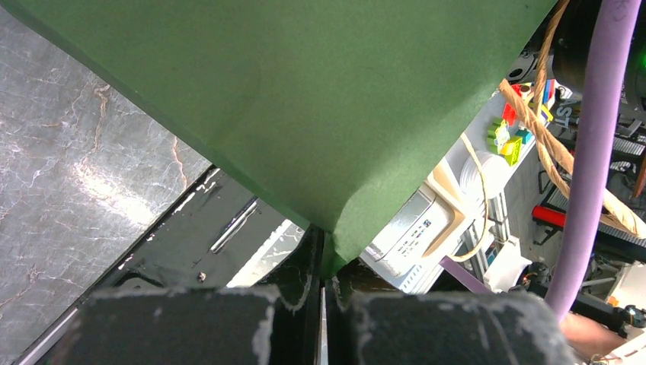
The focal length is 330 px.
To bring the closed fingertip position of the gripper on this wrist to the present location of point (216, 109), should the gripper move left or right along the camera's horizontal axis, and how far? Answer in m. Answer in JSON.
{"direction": "left", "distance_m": 0.042}

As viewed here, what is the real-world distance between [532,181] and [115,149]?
4.005m

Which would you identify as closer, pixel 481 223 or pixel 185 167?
pixel 185 167

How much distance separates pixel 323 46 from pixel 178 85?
60 millimetres

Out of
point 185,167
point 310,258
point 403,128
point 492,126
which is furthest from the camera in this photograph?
point 492,126

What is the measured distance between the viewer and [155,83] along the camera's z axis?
133mm

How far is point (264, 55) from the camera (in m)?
0.122

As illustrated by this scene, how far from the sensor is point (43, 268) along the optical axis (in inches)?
10.76

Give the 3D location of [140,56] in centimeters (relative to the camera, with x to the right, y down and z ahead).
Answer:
(-7.8, -5.3, 13.5)

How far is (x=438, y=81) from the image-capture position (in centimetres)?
11.6

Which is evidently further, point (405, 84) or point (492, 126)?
point (492, 126)

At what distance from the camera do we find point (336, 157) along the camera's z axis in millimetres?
119

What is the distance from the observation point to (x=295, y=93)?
120 millimetres

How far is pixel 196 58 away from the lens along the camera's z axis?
12.8 centimetres

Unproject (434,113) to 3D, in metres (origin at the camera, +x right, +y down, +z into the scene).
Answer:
(0.038, -0.025, 0.117)

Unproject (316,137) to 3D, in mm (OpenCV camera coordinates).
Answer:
(-4, -17, 119)

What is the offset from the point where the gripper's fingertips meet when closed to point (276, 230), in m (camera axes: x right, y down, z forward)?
(-0.062, 0.040, 0.263)

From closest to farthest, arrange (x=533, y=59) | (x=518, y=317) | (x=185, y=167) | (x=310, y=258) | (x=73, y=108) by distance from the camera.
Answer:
(x=518, y=317) < (x=310, y=258) < (x=533, y=59) < (x=73, y=108) < (x=185, y=167)

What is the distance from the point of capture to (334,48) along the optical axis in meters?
0.117

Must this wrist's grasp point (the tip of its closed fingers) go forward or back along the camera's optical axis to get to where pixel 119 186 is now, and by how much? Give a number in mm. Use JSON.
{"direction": "forward", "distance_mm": 139}

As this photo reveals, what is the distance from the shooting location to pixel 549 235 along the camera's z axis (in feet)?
14.135

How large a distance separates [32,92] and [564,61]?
324 mm

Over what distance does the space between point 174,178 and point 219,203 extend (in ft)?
0.181

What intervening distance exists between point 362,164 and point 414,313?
0.088 m

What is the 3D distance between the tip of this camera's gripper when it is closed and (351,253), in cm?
4.5

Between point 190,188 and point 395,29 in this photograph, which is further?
point 190,188

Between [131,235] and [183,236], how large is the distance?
48 mm
